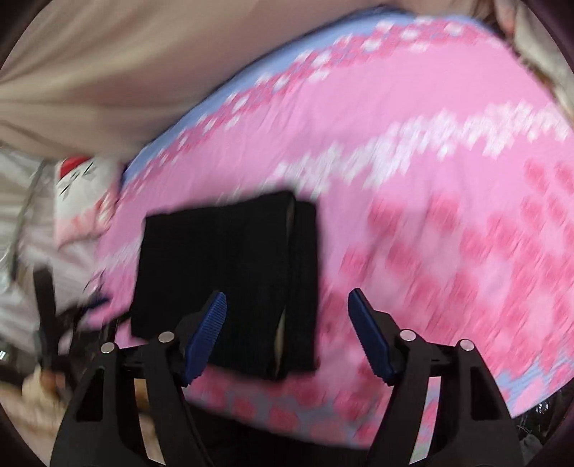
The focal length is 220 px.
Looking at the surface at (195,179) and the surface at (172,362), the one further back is the surface at (195,179).
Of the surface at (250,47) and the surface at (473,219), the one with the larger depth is the surface at (250,47).
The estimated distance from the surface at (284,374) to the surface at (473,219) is 8.4 in.
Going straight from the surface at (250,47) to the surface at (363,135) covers 15.6 in.
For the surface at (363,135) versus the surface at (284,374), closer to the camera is the surface at (284,374).
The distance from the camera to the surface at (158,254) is 13.7 in.
